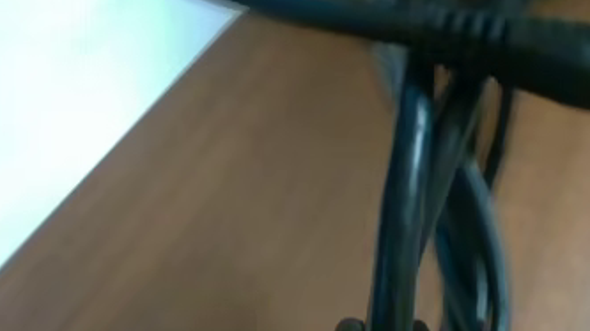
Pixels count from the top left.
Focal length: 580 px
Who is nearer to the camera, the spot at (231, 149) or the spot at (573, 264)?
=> the spot at (573, 264)
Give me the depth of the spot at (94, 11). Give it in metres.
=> about 0.628m
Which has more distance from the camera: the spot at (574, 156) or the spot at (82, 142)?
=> the spot at (82, 142)
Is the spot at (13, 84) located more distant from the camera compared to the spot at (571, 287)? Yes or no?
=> yes
